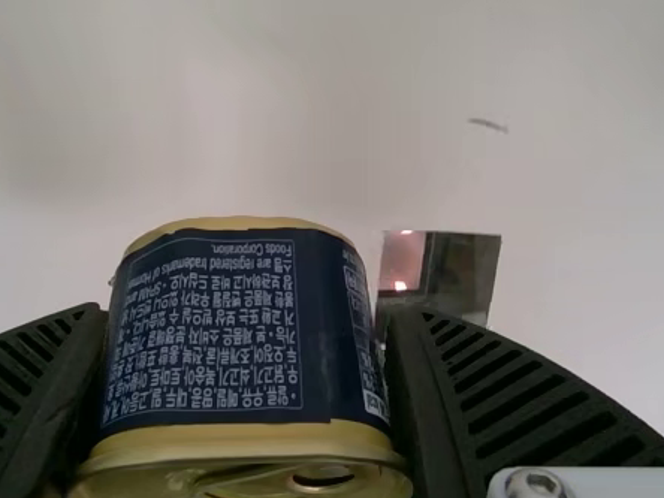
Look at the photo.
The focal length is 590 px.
(1) Which has more distance from the camera: the spot at (292,403) or the spot at (66,296)?
Solution: spot at (66,296)
(2) what is distance of the spot at (628,160) to the camera
[metres] Roughly is fine. Number only.
Solution: 0.34
(3) Does the spot at (645,63) or the spot at (81,231) sit farther from the camera?
Solution: spot at (645,63)
